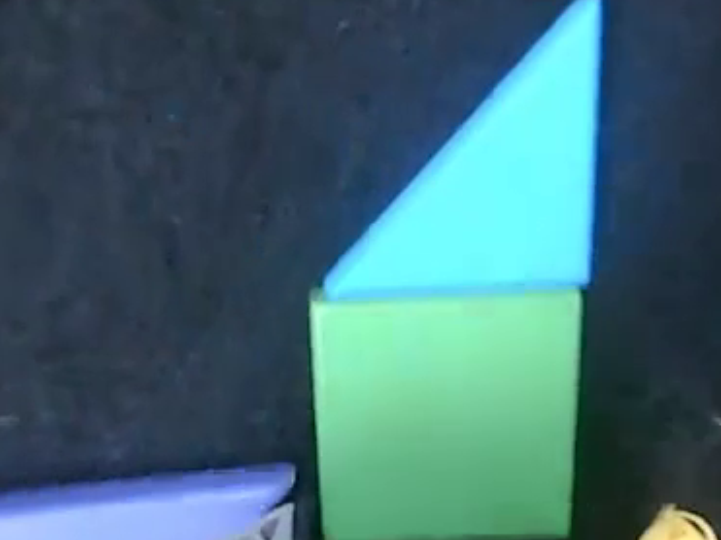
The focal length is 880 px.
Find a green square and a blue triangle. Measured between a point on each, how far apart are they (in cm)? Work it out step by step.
Green square: pixel (444, 395), depth ≈ 11.7 cm
Blue triangle: pixel (496, 214), depth ≈ 11.0 cm
Gap across the image ≈ 2.3 cm
Depth gap = 11.7 − 11.0 = 0.7 cm
Distance = √(gap across the image² + depth gap²) = √(2.3² + 0.7²) = 2.4 cm
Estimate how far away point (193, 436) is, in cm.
11.8
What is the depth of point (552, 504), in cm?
12.3
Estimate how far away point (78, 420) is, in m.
0.116
